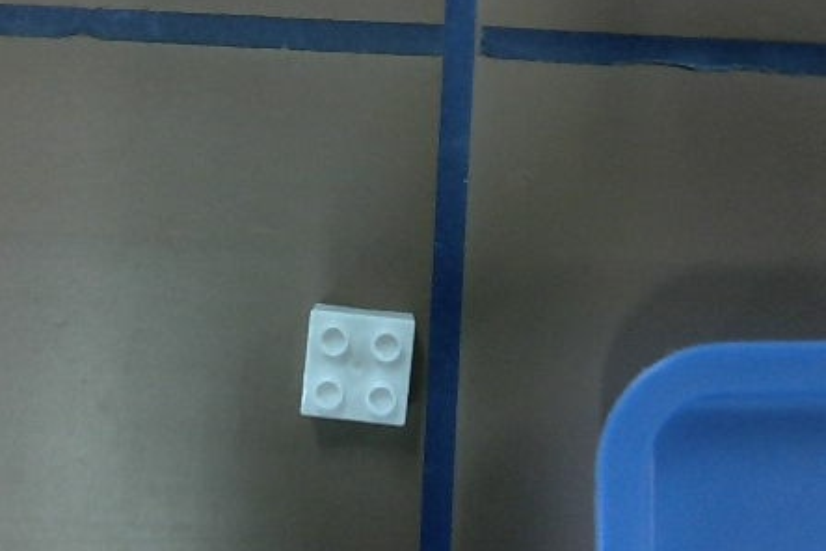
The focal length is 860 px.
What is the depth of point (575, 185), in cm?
28.0
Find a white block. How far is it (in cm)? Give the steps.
Location: (358, 349)
Edges: (352, 419), (363, 310)
Apparent span = sqrt((363 - 352)^2 + (419 - 310)^2) = 110 px
True span: about 3.4 cm
Depth = focal length * true span / apparent span = 860 * 3.4 / 110 = 26.6 cm
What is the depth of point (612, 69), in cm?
27.8
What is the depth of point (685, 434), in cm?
27.8
